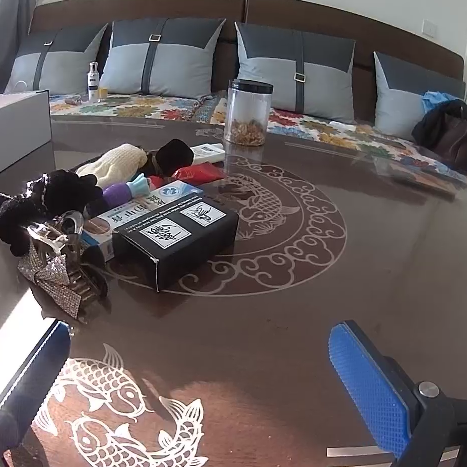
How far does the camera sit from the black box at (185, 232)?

25.3 centimetres.

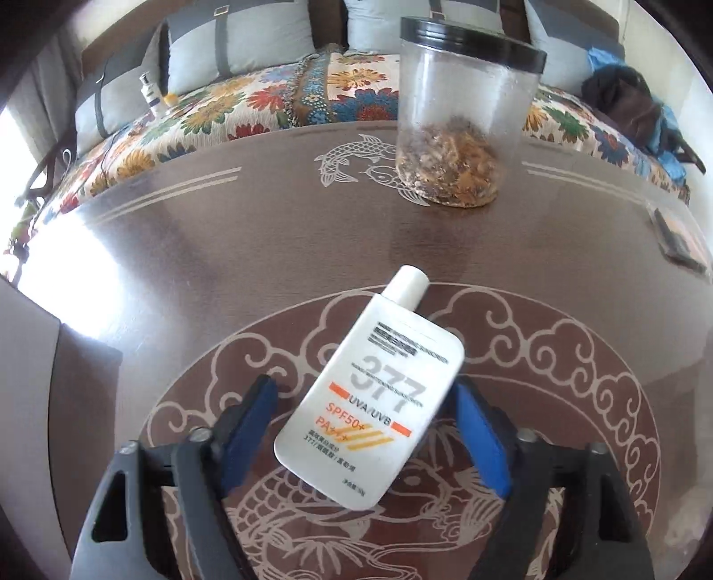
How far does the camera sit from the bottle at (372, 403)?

10.6 centimetres.

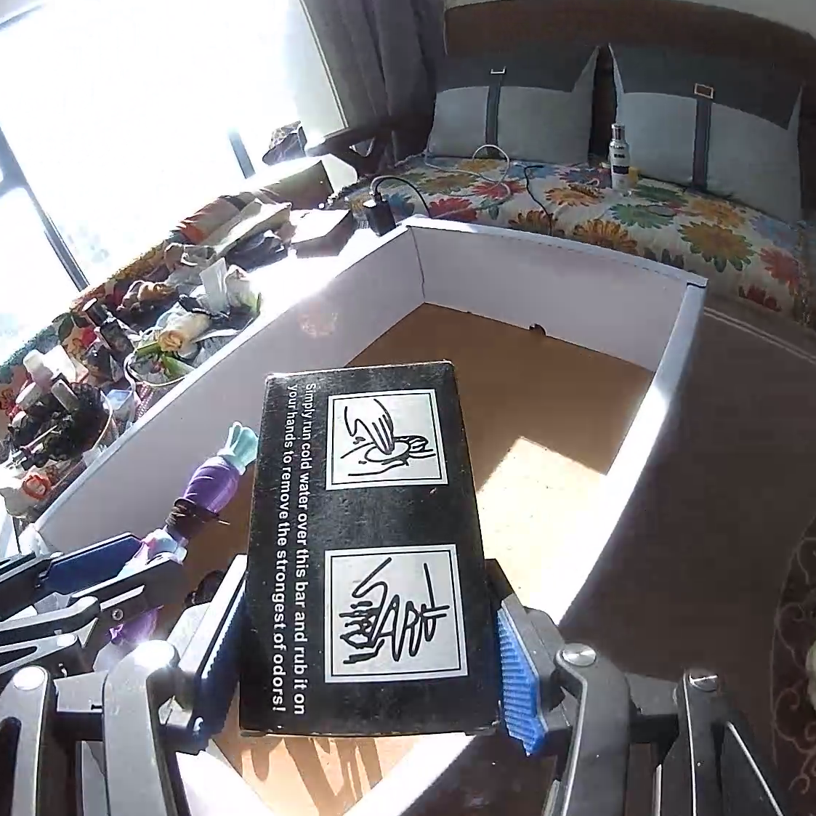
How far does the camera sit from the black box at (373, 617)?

9.6 centimetres.

